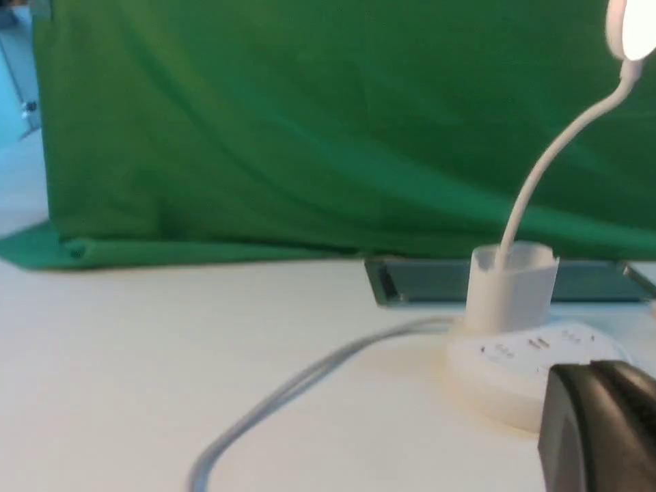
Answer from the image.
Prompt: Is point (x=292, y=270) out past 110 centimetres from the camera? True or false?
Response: False.

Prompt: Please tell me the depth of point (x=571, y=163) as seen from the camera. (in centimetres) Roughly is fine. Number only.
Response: 65

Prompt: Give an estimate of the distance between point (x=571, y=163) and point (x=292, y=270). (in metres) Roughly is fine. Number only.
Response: 0.32

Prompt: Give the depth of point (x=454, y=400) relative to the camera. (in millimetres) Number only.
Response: 430

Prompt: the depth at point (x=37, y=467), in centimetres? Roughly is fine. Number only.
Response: 36

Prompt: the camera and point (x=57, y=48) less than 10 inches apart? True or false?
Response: False.

